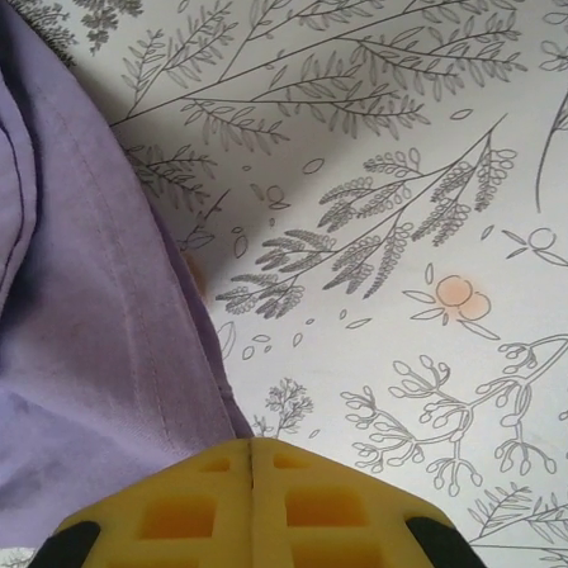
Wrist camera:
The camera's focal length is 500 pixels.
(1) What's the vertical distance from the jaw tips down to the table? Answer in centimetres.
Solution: 9.1
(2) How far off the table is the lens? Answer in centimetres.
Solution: 16.6
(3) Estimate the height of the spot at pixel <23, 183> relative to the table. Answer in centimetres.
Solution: 1.9
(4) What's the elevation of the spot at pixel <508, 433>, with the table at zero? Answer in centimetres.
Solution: 0.0
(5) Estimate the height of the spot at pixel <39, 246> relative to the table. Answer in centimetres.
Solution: 2.1
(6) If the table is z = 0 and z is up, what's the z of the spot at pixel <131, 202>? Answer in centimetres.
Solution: 2.1
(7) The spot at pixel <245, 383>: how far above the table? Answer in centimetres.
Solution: 0.0
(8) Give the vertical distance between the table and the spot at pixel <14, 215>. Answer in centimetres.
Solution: 1.9
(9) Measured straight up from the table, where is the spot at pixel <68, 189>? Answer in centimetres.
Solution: 2.0
